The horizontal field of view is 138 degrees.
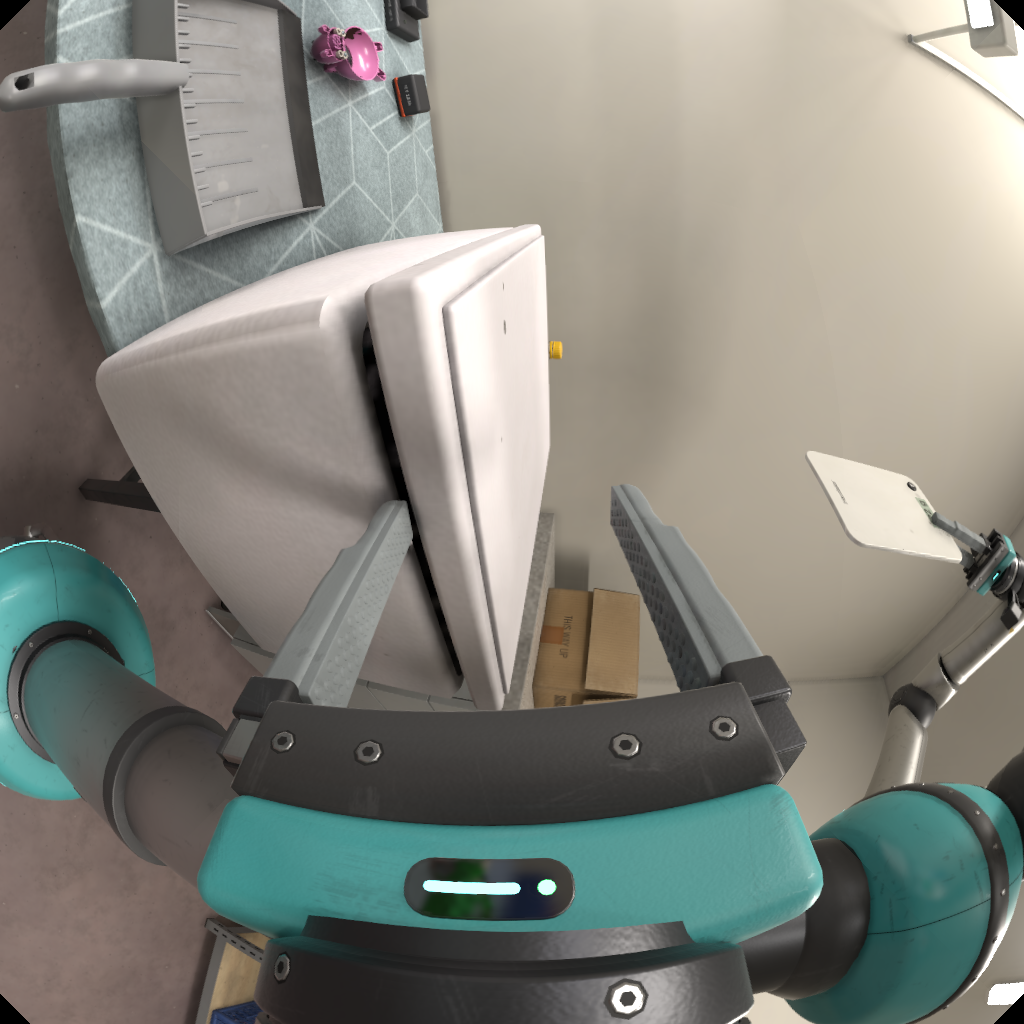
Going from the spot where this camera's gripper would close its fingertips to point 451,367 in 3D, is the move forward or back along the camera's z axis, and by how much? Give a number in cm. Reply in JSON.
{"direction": "back", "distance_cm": 3.2}

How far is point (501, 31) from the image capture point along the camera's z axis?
0.37 metres

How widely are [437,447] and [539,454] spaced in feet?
0.91

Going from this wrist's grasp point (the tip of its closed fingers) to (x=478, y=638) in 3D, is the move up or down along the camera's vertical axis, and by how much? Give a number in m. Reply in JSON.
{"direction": "down", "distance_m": 0.069}

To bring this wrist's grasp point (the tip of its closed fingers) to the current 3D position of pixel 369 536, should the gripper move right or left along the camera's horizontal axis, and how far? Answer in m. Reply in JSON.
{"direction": "left", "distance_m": 0.047}

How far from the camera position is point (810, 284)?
578 millimetres

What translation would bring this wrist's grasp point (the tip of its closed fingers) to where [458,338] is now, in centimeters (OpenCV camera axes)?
(-1.6, -5.7, -3.8)

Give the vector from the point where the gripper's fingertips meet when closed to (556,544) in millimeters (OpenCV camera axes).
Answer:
(127, 92, 1023)

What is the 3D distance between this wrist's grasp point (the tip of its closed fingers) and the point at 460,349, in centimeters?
6.6

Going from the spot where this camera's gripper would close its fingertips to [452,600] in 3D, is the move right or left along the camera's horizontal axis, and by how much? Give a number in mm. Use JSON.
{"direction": "left", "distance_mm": 28}

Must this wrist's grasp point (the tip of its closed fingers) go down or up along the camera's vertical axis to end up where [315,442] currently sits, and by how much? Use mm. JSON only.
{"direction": "up", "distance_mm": 27}

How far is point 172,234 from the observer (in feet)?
0.56

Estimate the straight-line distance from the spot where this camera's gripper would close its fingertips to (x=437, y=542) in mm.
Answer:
34

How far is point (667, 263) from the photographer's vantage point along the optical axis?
0.64 meters

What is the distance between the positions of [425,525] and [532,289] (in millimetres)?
230

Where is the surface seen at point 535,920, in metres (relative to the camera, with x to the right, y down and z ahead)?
(0.002, 0.043, 0.030)

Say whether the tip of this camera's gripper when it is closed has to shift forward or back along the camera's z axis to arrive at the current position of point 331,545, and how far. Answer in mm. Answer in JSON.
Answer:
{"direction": "forward", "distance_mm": 27}

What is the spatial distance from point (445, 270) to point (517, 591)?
0.761ft

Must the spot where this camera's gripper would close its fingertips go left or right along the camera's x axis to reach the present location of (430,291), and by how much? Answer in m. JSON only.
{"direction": "left", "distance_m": 0.023}

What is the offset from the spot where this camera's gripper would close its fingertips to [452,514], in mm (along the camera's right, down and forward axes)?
(-22, 1, -4)
